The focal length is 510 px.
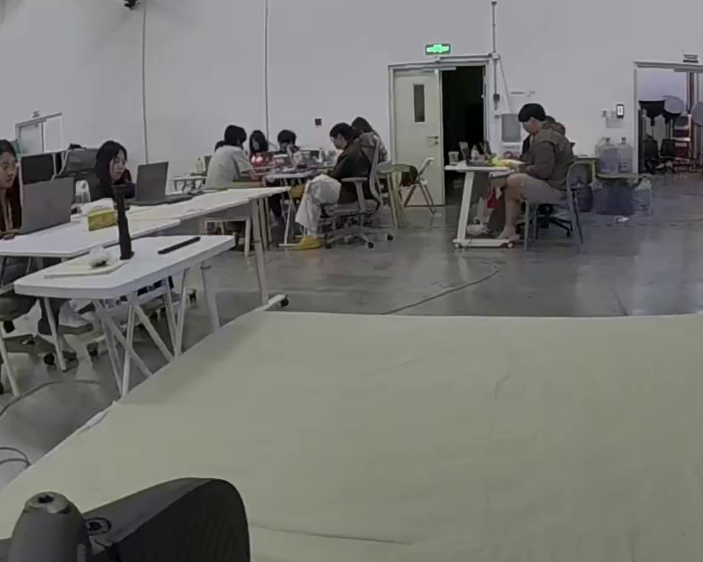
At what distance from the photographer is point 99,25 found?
27.069ft

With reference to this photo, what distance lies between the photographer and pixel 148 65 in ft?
26.515

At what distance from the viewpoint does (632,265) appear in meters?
3.489

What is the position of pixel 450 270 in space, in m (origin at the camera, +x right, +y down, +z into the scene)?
(0.751, -0.076, 3.823)

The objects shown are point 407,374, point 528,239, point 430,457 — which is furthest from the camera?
point 528,239

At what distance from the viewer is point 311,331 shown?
1483mm

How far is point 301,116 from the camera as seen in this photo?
24.305ft

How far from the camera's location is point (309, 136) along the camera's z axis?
7.454 metres

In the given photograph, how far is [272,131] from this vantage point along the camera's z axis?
7630 mm

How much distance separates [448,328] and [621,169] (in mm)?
5513

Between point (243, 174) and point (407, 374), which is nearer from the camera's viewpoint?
point (407, 374)

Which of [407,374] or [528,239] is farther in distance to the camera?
[528,239]

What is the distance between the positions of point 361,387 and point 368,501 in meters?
0.382

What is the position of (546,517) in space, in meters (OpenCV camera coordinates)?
(0.251, 0.340, 0.631)

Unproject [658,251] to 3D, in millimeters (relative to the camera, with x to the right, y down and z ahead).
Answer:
(2592, -231, 3761)

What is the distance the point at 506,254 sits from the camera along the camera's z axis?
417.1cm

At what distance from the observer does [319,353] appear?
1.307 metres

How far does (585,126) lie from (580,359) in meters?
6.092

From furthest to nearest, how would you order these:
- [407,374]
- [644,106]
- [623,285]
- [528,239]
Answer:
[644,106]
[528,239]
[623,285]
[407,374]

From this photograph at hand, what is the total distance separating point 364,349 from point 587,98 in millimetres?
6180

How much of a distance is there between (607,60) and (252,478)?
6.881 m

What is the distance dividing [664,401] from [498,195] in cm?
405.7

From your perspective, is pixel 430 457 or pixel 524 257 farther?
pixel 524 257
